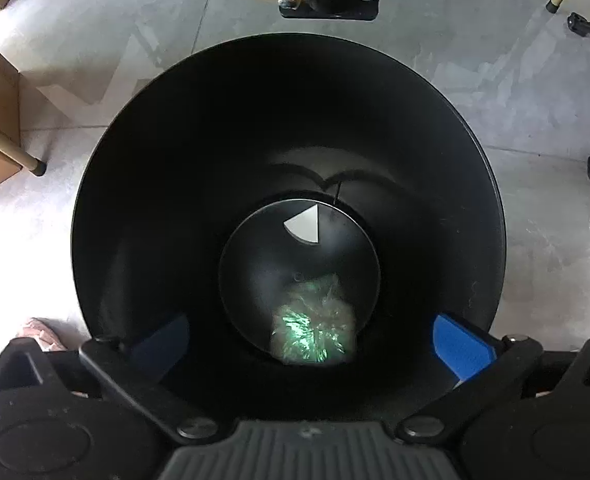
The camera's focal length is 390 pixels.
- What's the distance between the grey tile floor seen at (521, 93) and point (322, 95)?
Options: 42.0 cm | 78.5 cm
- 42.0 cm
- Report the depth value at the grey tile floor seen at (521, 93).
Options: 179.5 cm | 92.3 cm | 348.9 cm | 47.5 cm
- 47.5 cm
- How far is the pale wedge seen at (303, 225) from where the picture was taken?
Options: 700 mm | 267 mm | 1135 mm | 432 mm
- 432 mm
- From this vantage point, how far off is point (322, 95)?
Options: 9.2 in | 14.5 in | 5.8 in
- 9.2 in
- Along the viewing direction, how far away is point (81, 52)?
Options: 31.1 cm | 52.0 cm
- 52.0 cm
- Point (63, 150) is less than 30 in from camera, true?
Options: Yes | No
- Yes
